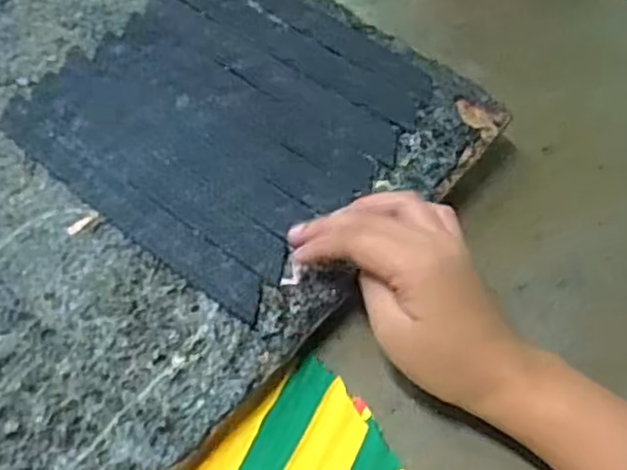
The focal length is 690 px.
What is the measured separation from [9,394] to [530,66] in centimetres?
43.2

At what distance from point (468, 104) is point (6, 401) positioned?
0.321 metres

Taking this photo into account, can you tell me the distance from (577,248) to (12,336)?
1.097 ft

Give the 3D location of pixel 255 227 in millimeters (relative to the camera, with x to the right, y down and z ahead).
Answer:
(-32, -2, 402)

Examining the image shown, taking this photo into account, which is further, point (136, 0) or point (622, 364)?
point (136, 0)

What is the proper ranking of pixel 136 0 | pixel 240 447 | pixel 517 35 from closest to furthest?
pixel 240 447
pixel 136 0
pixel 517 35

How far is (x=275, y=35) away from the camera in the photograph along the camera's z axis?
48.6 cm

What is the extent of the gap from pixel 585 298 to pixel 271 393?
7.85 inches

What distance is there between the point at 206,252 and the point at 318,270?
64mm

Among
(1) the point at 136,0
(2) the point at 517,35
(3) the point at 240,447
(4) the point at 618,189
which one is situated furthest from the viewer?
(2) the point at 517,35

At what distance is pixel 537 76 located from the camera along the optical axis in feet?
1.770

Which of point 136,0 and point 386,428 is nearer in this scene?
point 386,428

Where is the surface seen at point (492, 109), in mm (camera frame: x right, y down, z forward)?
(118, -80, 452)

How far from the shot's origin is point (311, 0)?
511 millimetres

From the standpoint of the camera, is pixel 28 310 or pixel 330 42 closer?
pixel 28 310

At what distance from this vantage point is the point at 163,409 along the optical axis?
346 millimetres

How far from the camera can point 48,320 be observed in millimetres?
378

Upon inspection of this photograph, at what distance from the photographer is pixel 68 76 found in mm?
479

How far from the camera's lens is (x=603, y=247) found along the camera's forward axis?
42.9 centimetres

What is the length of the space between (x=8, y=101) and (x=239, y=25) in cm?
15.5

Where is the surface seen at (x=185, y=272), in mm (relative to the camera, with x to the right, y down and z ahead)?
(-69, 23, 389)

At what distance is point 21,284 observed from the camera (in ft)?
1.291

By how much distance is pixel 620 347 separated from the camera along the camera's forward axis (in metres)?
0.382
